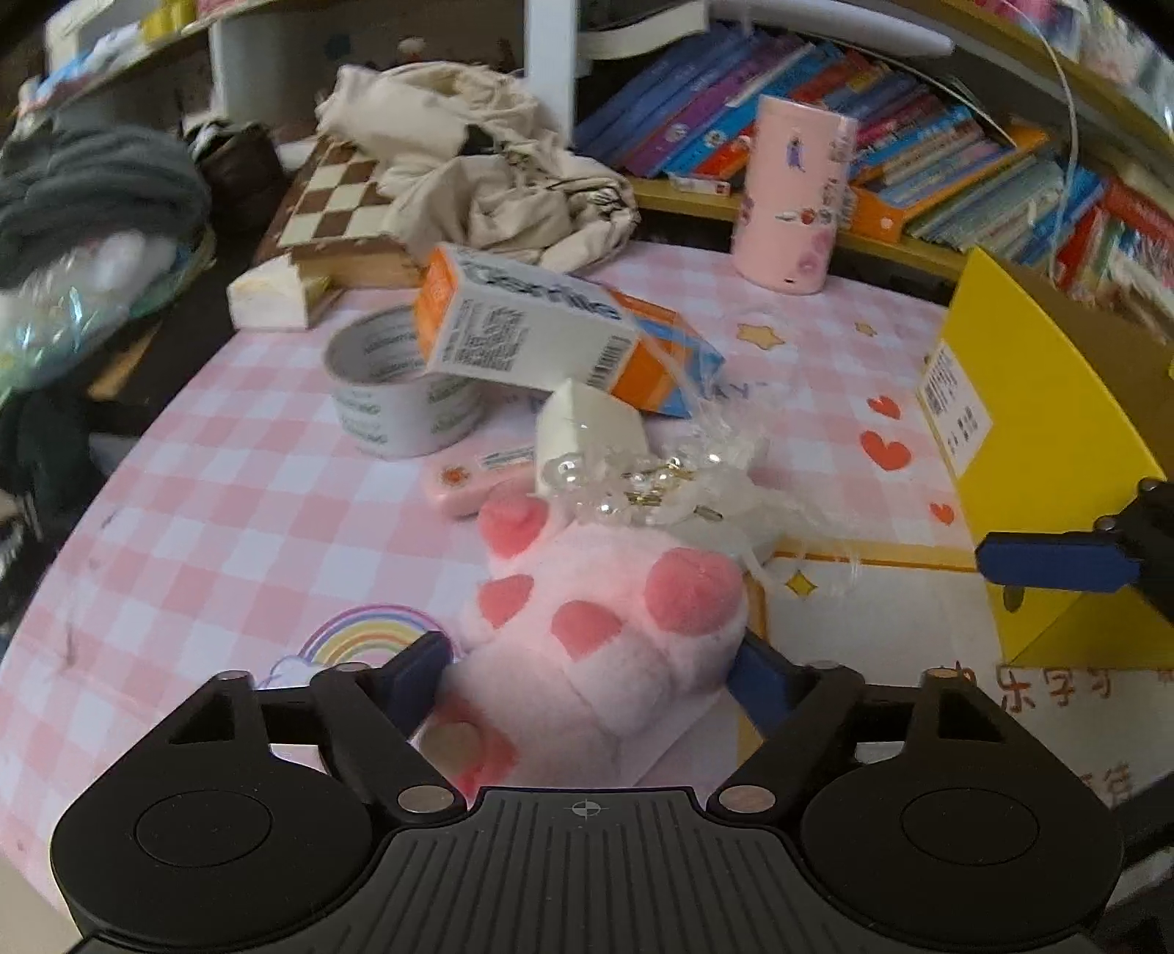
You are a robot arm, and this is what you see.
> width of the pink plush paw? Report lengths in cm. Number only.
1.3
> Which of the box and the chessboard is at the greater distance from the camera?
chessboard
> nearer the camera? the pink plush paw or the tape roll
pink plush paw
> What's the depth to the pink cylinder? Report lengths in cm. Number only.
34.8
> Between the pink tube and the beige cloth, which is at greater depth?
beige cloth
